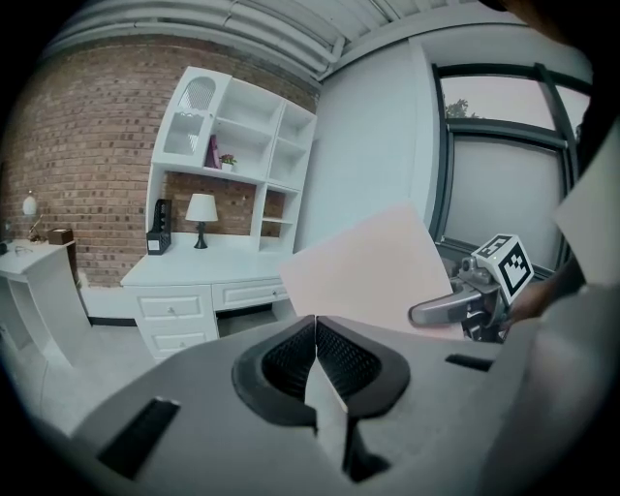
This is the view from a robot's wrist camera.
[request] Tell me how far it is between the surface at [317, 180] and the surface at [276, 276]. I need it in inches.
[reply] 35.9
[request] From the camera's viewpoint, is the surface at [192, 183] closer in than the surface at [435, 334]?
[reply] nope
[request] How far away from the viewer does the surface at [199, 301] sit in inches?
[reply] 20.5
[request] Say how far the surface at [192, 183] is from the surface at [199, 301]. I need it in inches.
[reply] 34.3
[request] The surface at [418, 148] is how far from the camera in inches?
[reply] 22.4
